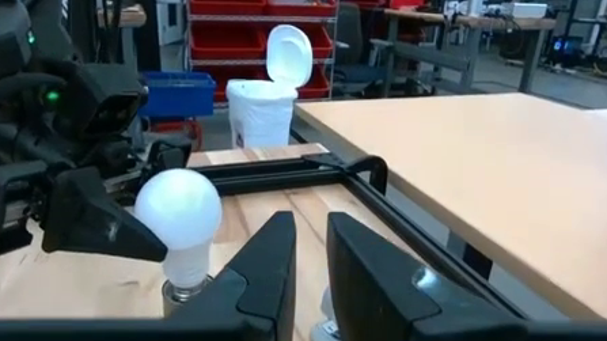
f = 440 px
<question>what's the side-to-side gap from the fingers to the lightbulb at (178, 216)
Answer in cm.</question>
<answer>7.0 centimeters left</answer>
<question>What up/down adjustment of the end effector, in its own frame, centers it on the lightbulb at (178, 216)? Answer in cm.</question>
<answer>8.7 centimeters down</answer>
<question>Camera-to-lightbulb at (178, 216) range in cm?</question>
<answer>28.9 centimeters</answer>
